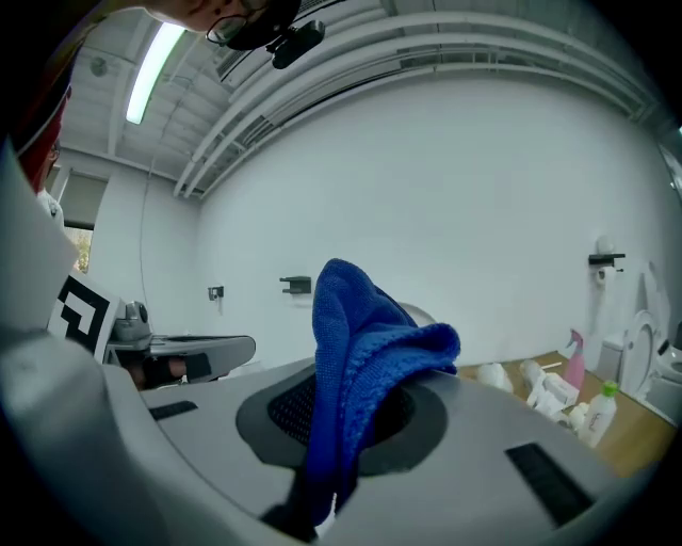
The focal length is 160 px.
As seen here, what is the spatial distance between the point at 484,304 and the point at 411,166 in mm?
820

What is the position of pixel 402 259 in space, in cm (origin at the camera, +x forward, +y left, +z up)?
(77.8, -29.4, 8.2)

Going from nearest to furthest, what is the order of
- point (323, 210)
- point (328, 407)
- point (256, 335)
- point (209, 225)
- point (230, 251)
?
point (328, 407), point (323, 210), point (256, 335), point (230, 251), point (209, 225)

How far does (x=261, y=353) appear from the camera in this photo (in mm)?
1203

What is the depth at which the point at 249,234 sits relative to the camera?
4.481 ft

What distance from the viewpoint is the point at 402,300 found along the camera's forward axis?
765mm

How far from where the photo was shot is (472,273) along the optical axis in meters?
0.63

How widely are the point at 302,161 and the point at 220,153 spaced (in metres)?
1.25

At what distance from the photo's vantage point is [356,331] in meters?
0.10

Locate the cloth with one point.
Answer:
[357, 351]

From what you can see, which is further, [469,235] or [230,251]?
[230,251]

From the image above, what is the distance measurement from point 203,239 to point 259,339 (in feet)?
6.57

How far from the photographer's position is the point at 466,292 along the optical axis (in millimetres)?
639

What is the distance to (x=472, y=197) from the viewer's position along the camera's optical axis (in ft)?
2.09

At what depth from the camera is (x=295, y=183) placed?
1.15 meters

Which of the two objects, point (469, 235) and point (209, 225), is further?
point (209, 225)

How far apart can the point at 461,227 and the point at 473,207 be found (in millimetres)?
131

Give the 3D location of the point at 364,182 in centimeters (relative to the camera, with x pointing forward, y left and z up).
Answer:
(89.6, -12.9, 56.8)
